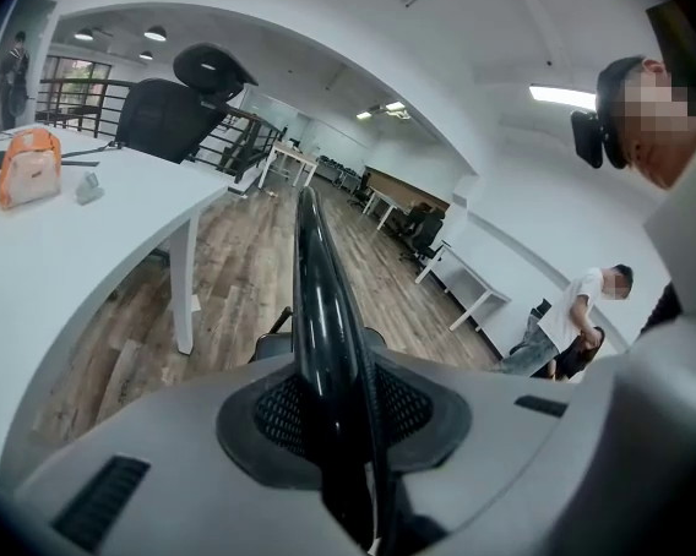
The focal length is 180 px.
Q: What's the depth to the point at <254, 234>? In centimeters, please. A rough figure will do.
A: 161 cm from the camera.
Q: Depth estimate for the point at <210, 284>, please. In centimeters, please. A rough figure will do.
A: About 97 cm.
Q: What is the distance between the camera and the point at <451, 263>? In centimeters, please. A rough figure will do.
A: The point at <451, 263> sits about 333 cm away.
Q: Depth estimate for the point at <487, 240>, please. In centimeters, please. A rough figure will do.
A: Close to 279 cm.
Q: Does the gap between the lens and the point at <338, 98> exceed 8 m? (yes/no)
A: No
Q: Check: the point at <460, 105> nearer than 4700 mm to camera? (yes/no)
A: Yes
